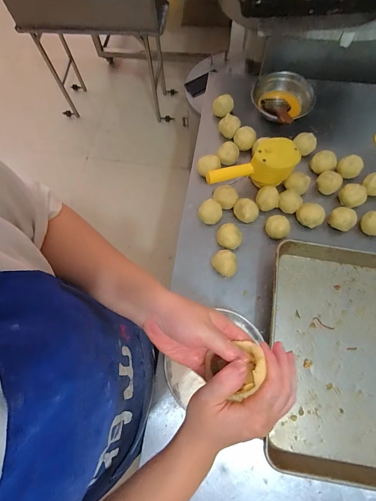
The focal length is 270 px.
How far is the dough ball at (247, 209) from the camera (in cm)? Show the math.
Edge pixels: (232, 211), (259, 211)
Actual size ≈ 6.2 cm
Apparent size = 259 − 232 = 27 px
Distance from the camera = focal length × actual size / apparent size = 270 × 6.2 / 27 = 62.0 cm
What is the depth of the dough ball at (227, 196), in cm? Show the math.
Edge pixels: (216, 188), (233, 206)
Actual size ≈ 6.2 cm
Apparent size = √((233 − 216)² + (206 − 188)²) = 25 px
Distance from the camera = focal length × actual size / apparent size = 270 × 6.2 / 25 = 67.0 cm
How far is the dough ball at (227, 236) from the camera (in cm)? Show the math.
Edge pixels: (229, 223), (229, 250)
Actual size ≈ 6.2 cm
Apparent size = 250 − 223 = 27 px
Distance from the camera = focal length × actual size / apparent size = 270 × 6.2 / 27 = 62.0 cm
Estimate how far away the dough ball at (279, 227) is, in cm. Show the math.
Edge pixels: (264, 227), (290, 227)
Actual size ≈ 6.0 cm
Apparent size = 290 − 264 = 26 px
Distance from the camera = focal length × actual size / apparent size = 270 × 6.0 / 26 = 62.3 cm
